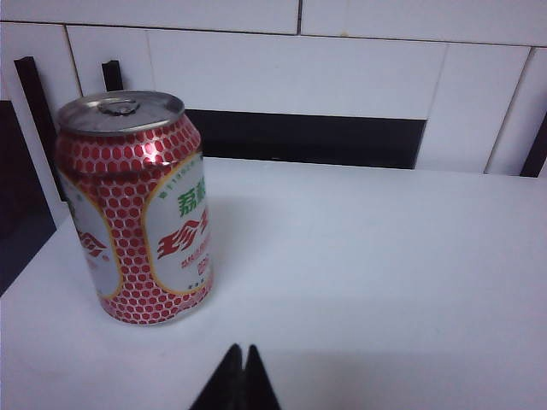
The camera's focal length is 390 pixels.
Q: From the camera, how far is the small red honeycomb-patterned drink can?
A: About 16.8 centimeters.
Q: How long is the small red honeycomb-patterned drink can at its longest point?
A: About 12.0 centimeters.
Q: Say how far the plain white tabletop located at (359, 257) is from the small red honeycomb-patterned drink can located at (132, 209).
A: About 15.9 centimeters.
